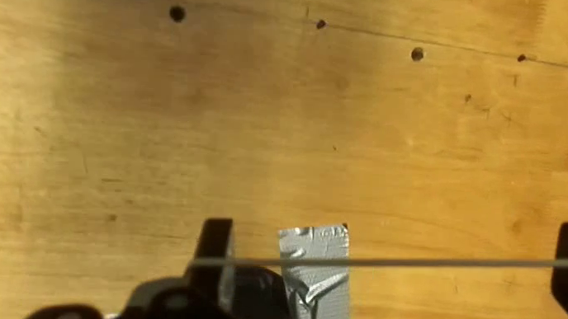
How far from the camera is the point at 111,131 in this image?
1.212 ft

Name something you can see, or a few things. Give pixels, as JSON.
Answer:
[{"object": "rubber band", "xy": [453, 263]}]

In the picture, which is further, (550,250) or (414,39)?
(550,250)

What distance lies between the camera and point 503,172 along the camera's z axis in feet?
1.419

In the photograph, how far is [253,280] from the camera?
39.8 cm

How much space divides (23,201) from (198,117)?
4.59 inches

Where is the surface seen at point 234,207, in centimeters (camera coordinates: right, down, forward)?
(-3.2, 3.1, 39.5)

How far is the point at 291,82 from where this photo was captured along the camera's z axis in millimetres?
388

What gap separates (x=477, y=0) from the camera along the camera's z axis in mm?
403

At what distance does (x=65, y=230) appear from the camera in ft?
1.228

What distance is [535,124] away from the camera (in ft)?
1.412

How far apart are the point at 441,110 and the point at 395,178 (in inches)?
2.21

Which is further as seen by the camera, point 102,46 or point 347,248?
point 347,248

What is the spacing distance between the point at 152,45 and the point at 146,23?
0.013 metres

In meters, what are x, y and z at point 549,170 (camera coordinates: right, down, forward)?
(0.192, 0.008, 0.440)

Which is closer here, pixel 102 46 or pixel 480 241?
pixel 102 46

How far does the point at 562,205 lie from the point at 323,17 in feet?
0.749

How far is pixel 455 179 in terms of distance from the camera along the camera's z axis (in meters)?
0.426
